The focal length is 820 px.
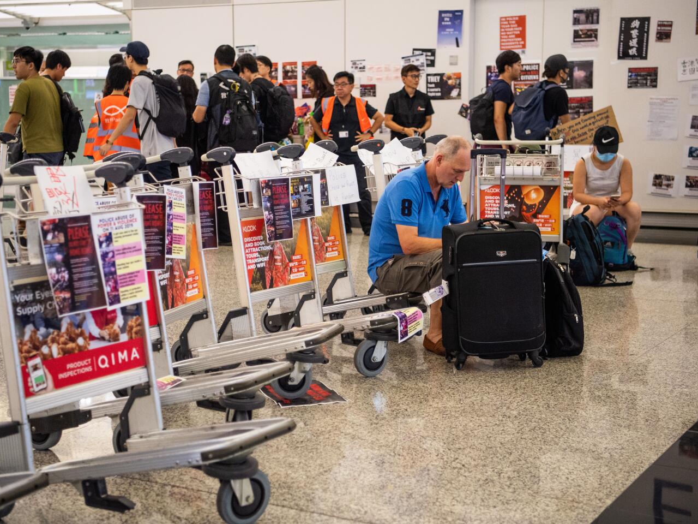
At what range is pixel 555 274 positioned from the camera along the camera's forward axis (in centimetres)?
406

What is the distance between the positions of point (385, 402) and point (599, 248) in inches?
123

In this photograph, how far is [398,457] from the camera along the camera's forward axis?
284cm

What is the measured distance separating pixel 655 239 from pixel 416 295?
16.1ft

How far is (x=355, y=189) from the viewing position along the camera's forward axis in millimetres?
4443

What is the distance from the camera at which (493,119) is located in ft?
25.6

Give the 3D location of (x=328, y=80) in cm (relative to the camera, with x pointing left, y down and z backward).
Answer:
(22, -195, -882)

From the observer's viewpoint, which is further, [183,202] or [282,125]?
[282,125]

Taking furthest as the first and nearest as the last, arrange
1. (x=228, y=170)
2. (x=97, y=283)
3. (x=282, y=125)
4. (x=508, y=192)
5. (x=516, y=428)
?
(x=282, y=125) → (x=508, y=192) → (x=228, y=170) → (x=516, y=428) → (x=97, y=283)

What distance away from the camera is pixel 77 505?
2474mm

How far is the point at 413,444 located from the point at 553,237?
3591mm

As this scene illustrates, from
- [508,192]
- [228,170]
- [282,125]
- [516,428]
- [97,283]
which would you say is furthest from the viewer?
[282,125]

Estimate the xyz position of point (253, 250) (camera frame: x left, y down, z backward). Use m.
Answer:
(0.46, -0.06, -3.96)

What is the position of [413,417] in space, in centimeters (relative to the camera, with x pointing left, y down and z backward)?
(-26, 61, -325)

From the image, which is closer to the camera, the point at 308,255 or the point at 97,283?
the point at 97,283

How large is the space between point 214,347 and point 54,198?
4.29ft

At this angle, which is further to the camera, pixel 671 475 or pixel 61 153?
pixel 61 153

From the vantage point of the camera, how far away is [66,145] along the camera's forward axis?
664 cm

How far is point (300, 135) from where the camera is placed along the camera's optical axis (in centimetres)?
932

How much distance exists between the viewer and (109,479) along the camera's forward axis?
2656 mm

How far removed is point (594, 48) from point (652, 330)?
4.89 metres

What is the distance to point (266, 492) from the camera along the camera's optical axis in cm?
234

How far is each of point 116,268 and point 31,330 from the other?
0.96ft
